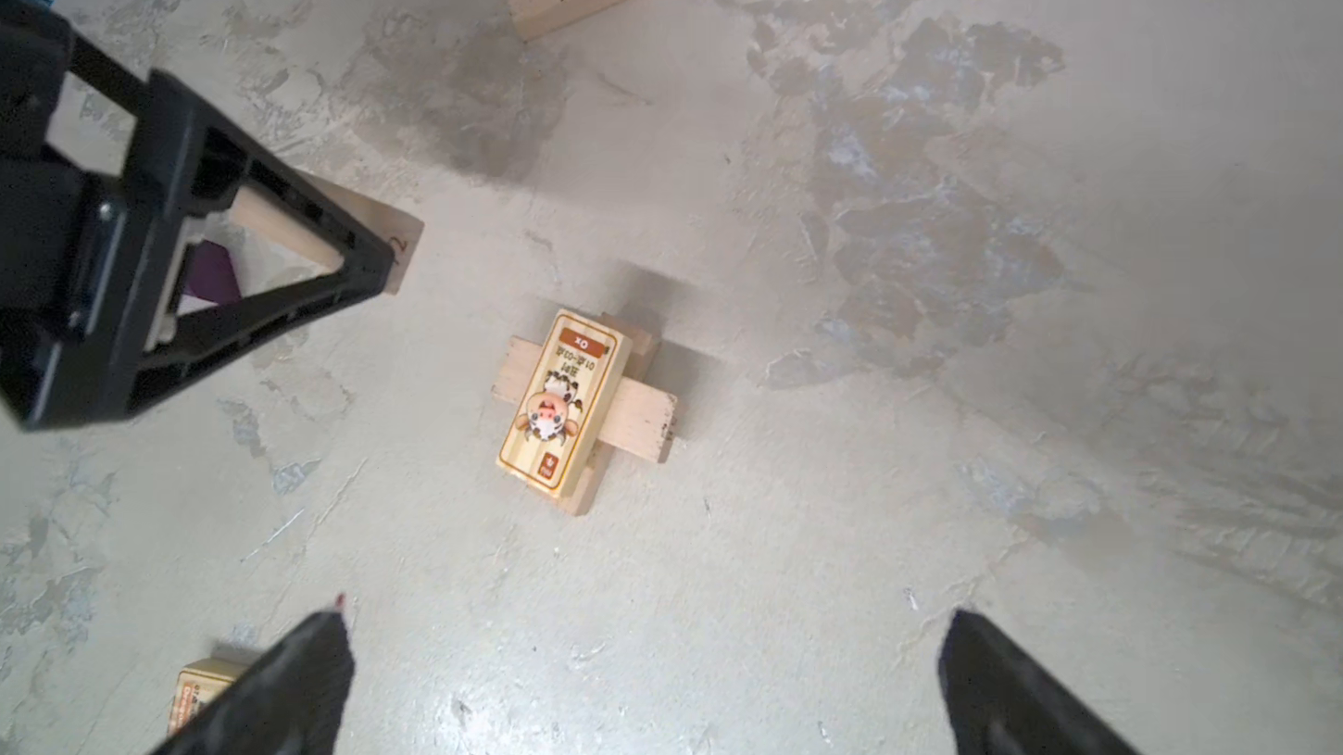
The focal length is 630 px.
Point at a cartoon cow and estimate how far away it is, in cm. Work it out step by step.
Location: (548, 423)
Endpoints: (538, 438), (576, 382)
Apparent size = √((576 − 538)² + (438 − 382)²) = 68 px
Actual size ≈ 2.4 cm
Depth = focal length × actual size / apparent size = 630 × 2.4 / 68 = 22.2 cm
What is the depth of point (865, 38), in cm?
27.8
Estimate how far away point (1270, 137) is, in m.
0.227
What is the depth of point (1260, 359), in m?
0.213
